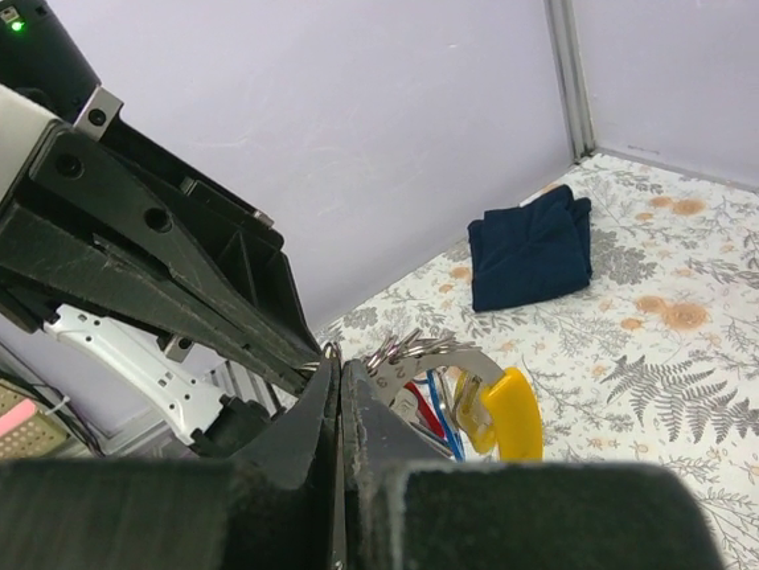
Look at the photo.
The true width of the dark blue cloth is 6.7 inches.
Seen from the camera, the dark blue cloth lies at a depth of 29.1 inches.
